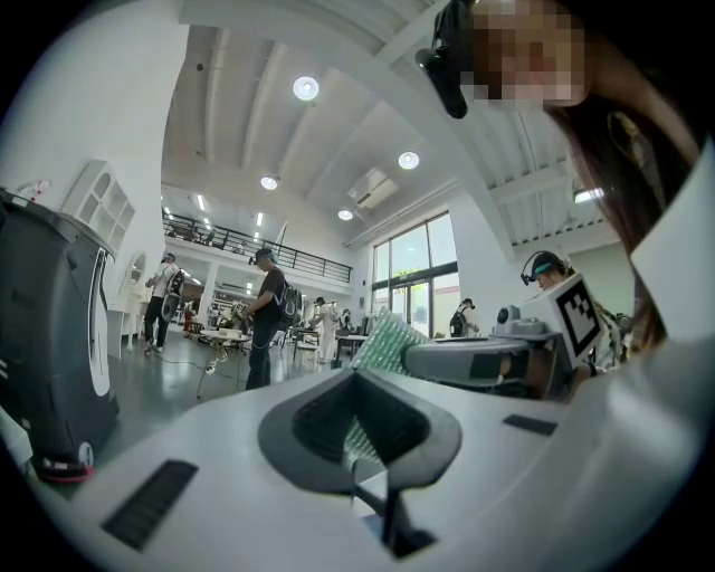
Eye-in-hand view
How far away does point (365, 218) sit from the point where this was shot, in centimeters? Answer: 618.7 centimeters.
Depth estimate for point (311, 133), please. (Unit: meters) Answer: 3.619 meters.
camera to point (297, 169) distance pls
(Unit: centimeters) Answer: 475.2 centimeters.
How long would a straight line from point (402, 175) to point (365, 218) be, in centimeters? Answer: 213.3 centimeters.
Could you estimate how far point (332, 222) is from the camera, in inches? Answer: 271.4 inches.
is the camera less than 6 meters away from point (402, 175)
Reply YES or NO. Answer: YES.
